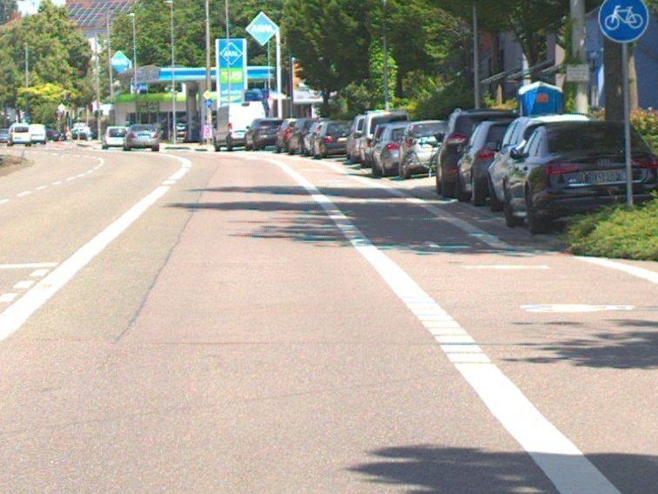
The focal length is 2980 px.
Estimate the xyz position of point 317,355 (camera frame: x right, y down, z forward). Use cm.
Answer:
(-8, 70, 1930)

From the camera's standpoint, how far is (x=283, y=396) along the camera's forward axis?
1656cm

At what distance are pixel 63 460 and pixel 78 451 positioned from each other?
512 millimetres

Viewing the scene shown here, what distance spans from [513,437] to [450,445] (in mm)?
565

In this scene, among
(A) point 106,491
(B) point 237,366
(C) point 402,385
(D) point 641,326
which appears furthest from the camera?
(D) point 641,326

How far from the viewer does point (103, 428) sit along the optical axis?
14.8m

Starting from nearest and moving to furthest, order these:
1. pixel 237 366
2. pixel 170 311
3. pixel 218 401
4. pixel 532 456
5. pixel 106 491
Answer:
pixel 106 491, pixel 532 456, pixel 218 401, pixel 237 366, pixel 170 311

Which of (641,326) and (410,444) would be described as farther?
(641,326)

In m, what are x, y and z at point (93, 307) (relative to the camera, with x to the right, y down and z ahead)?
(-1.90, 0.49, 24.06)

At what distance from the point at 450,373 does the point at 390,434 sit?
3538 mm

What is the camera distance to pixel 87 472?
42.6 ft

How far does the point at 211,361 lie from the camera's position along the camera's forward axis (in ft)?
62.7

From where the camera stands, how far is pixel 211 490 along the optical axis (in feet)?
40.4

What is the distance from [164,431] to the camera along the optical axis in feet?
48.0

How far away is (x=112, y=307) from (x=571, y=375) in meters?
6.71

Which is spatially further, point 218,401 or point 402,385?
point 402,385

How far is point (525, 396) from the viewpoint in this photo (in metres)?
16.8

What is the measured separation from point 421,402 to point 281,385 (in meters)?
1.15

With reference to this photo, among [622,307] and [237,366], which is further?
[622,307]

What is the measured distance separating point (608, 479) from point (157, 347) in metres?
7.45

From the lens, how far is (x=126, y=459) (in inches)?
528

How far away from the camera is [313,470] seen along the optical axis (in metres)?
13.2

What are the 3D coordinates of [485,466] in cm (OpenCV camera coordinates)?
(70, 98, 1347)
